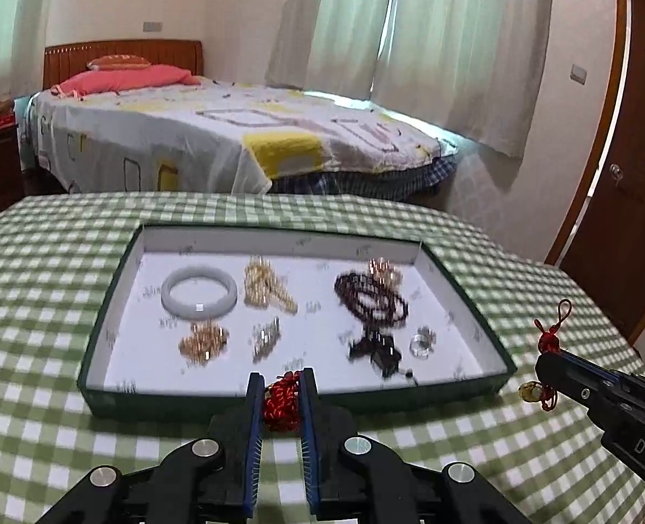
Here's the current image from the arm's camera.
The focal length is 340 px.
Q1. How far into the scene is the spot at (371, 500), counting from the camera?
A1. Estimated at 6 centimeters.

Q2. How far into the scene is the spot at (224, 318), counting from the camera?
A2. Estimated at 27 centimeters.

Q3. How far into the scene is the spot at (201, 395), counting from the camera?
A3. Estimated at 17 centimeters.

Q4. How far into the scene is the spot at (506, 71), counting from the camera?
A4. Estimated at 128 centimeters.

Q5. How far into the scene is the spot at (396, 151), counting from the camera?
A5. Estimated at 116 centimeters.

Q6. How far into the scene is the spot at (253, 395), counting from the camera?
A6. Estimated at 10 centimeters.

